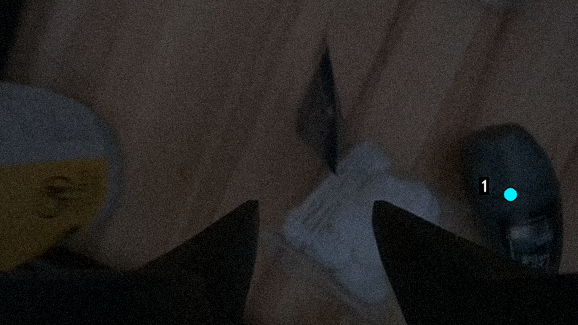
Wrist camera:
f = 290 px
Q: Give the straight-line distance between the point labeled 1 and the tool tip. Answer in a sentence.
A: That's about 12.6 centimetres.
